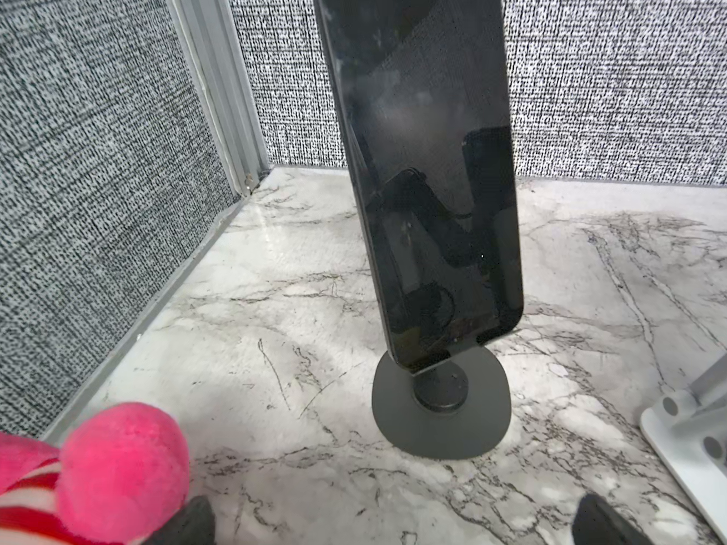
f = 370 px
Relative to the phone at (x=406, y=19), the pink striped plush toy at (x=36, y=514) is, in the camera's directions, 4.8 in left, 6.2 in down and 0.3 in back.
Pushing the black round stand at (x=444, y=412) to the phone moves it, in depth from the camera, closer
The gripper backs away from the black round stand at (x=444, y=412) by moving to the left.
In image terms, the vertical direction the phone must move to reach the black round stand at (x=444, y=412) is down.
